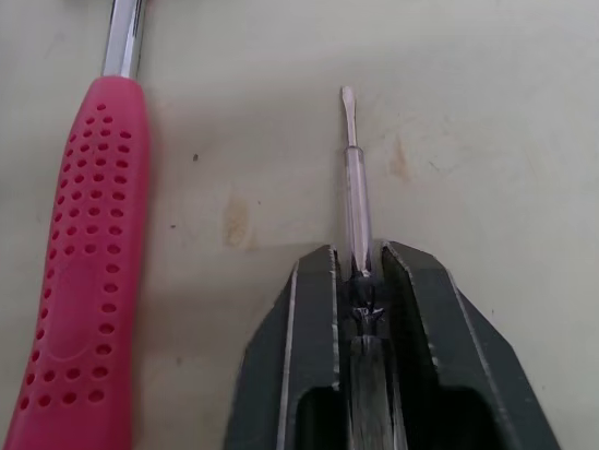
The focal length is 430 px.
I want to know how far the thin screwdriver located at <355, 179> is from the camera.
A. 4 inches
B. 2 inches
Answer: A. 4 inches
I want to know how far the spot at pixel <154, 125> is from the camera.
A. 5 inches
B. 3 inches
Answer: A. 5 inches
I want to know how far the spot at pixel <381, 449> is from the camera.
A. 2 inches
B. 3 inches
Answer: B. 3 inches
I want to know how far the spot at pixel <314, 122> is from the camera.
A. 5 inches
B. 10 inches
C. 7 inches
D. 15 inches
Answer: A. 5 inches
